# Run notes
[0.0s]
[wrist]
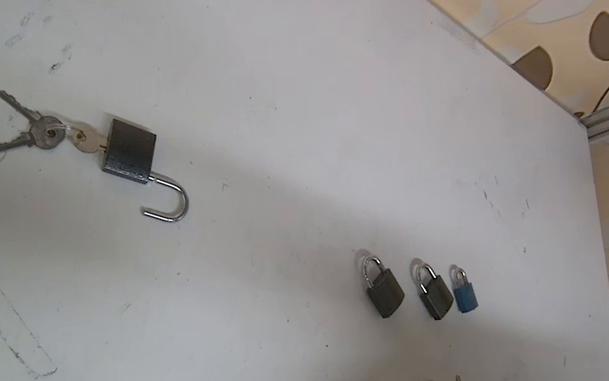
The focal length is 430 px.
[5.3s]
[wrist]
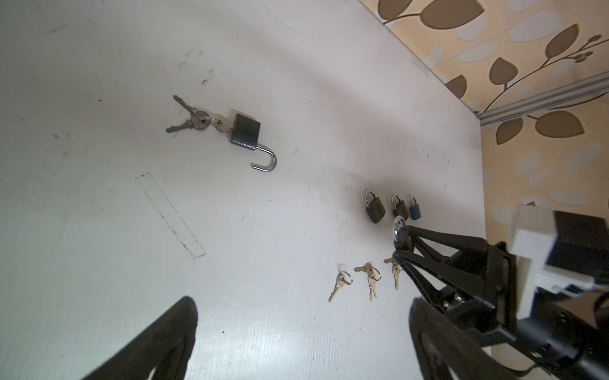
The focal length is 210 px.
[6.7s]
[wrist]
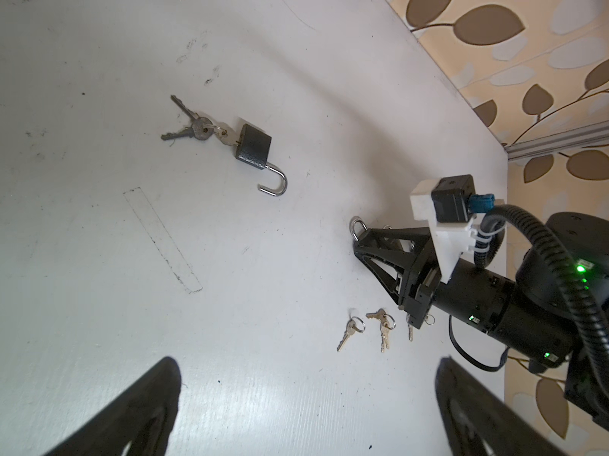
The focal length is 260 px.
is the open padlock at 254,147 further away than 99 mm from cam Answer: Yes.
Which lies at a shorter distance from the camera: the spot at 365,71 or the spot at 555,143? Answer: The spot at 365,71.
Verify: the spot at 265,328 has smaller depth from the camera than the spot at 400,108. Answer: Yes.
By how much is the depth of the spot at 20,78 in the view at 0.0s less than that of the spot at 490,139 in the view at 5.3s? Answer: 462 mm.
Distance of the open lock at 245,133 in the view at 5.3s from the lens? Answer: About 240 mm.
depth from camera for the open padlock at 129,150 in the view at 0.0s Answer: About 269 mm.
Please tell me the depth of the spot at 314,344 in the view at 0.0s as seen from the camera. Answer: About 322 mm.
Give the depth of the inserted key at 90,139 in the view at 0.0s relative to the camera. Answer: About 265 mm.
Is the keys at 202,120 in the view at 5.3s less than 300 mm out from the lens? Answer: Yes.
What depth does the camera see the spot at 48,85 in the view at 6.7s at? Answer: About 171 mm.
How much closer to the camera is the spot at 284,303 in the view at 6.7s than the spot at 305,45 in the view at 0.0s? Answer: 152 mm.
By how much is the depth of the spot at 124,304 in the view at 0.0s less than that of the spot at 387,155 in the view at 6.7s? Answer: 134 mm.
